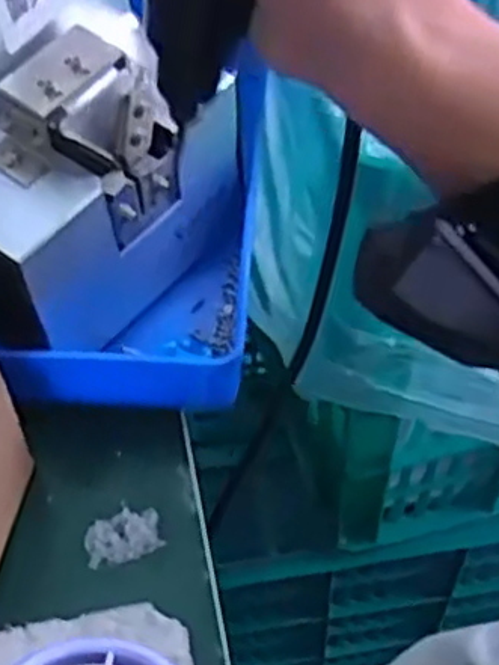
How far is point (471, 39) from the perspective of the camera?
11.01 inches

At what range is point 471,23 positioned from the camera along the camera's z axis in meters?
0.278

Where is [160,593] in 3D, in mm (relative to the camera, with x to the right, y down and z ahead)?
(-34, 101, 349)

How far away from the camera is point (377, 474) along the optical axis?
62.1 centimetres

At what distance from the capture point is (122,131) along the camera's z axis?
377 millimetres

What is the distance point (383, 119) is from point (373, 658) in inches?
31.53

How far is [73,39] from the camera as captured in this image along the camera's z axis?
15.21 inches

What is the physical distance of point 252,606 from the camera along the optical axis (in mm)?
786

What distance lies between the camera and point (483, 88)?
0.920 feet

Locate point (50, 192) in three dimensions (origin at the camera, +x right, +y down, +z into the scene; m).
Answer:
(-0.075, -0.050, 0.364)

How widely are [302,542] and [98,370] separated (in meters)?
0.384

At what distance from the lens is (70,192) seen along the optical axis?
0.365 m

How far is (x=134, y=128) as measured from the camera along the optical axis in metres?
0.377

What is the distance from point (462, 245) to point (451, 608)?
0.679 m

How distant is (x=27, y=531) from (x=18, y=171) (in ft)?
0.458

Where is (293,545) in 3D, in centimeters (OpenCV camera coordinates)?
(3.4, 16.8, 72.1)
